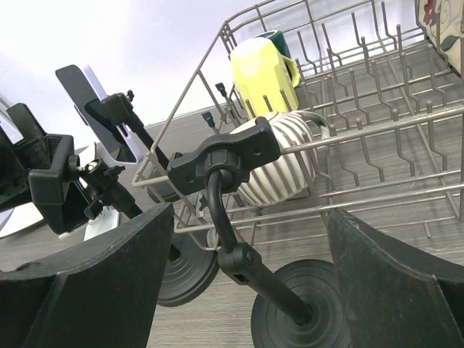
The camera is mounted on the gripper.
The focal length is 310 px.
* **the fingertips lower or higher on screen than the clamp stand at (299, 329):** higher
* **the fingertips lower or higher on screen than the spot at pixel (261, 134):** lower
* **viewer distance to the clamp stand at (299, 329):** 27.1cm
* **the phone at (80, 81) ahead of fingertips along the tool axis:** 25.2cm
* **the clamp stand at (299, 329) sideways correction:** 4.2cm to the right
